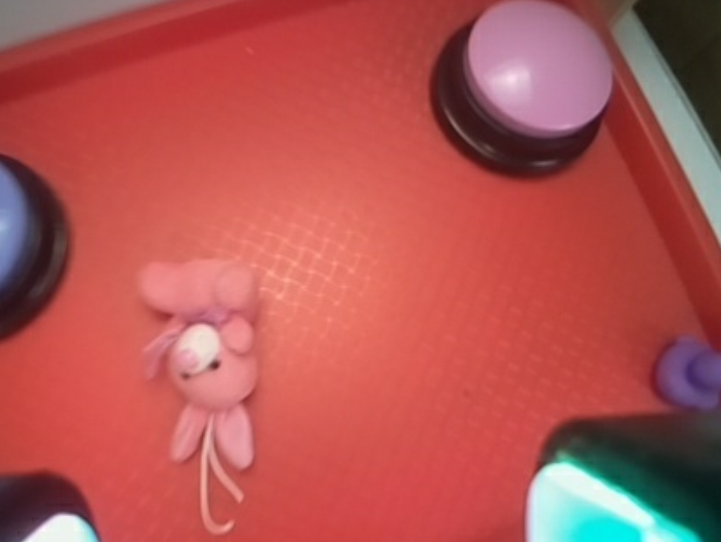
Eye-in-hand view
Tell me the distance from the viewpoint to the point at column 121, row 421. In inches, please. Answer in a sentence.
The point at column 121, row 421 lies at roughly 9.2in from the camera.
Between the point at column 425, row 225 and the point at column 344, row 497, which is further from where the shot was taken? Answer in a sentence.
Comparing the point at column 344, row 497 with the point at column 425, row 225, the object at greater depth is the point at column 425, row 225.
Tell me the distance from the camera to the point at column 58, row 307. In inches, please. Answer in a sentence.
The camera depth at the point at column 58, row 307 is 9.5in.
